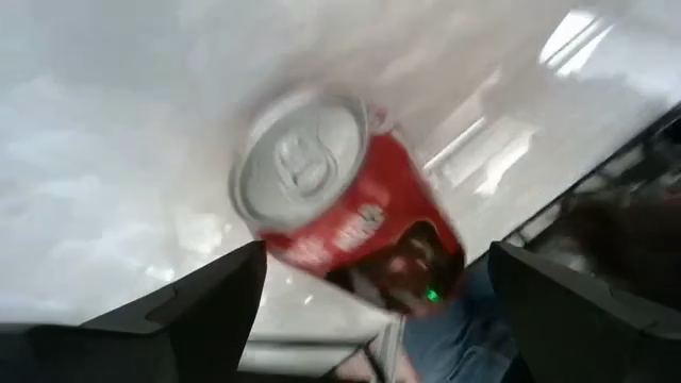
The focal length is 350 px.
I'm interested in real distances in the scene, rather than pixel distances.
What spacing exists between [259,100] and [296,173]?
0.114ft

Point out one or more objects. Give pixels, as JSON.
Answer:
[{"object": "red can", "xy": [351, 213]}]

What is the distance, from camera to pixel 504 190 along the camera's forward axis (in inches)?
11.47

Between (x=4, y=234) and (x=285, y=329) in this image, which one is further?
(x=285, y=329)

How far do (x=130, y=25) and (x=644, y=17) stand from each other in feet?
0.942

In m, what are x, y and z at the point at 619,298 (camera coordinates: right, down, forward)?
(0.054, 0.020, 0.067)

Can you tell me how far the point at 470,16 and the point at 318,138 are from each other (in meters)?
0.089

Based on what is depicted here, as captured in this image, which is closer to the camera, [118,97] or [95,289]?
[118,97]

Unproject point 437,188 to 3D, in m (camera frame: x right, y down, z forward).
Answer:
(0.065, -0.004, 0.239)

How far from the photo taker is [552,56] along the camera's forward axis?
20.2 cm

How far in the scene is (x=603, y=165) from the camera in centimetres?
35.0

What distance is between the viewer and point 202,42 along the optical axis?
112mm

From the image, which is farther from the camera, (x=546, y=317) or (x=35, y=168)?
(x=35, y=168)

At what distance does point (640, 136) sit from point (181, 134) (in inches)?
16.62

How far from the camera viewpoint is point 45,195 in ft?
0.394

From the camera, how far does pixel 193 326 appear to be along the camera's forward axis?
67 mm

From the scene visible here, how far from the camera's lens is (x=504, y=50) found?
0.179 meters

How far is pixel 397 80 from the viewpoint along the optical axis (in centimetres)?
15.9
